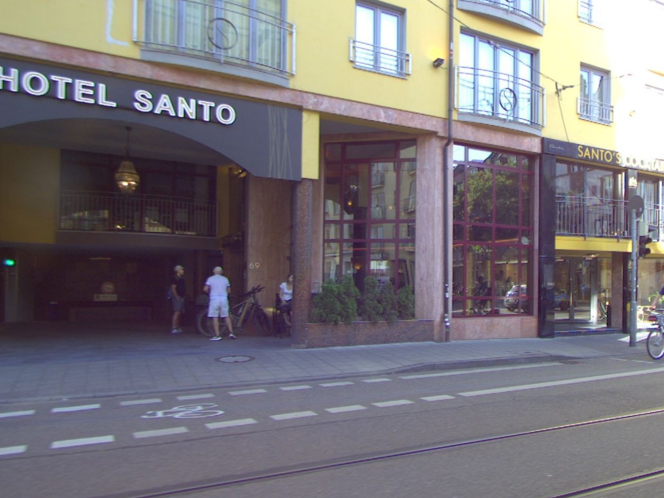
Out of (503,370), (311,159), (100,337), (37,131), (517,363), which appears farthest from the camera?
(37,131)

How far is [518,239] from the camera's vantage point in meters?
14.3

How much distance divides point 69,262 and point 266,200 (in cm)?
1801

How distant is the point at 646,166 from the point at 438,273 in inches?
333

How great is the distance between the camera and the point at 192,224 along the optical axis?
17786 mm

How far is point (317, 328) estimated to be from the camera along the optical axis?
11.7m

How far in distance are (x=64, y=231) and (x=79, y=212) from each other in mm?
649

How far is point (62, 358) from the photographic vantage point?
1002cm

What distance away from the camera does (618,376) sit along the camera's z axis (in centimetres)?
815

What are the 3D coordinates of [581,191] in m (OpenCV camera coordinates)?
(7.39, -1.67, 15.07)

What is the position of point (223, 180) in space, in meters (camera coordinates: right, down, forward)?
(-3.42, -2.10, 18.05)

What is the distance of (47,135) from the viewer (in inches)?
599

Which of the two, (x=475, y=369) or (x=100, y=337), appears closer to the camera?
(x=475, y=369)

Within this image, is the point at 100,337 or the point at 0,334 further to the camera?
the point at 0,334

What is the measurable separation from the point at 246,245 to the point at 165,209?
4.86m

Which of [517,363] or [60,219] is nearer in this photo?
[517,363]

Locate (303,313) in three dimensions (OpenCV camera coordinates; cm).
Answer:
(-58, 134, 1162)

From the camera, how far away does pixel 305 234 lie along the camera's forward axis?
11.7 m

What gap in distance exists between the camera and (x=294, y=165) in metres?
11.6

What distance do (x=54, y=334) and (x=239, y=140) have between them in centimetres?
680

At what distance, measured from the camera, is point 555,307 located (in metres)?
22.4

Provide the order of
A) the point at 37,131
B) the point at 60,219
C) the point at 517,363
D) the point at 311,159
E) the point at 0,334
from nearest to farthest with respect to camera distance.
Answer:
the point at 517,363 < the point at 311,159 < the point at 0,334 < the point at 37,131 < the point at 60,219

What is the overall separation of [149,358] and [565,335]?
10275 mm
